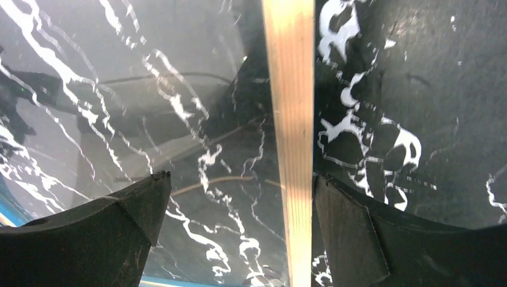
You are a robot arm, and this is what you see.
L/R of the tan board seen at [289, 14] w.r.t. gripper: Right
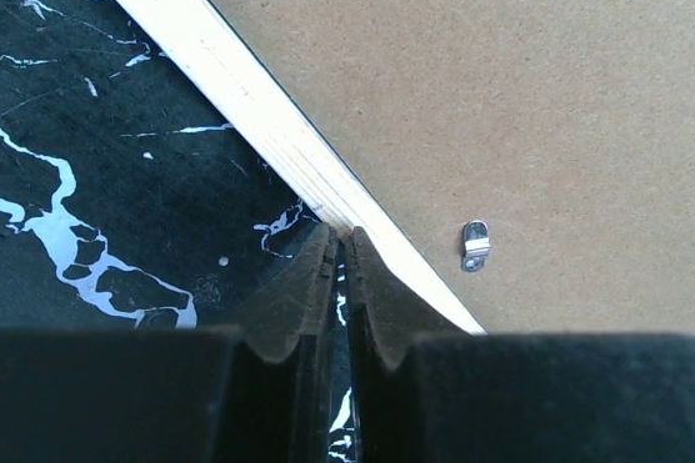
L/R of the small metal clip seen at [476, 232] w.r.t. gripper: Right
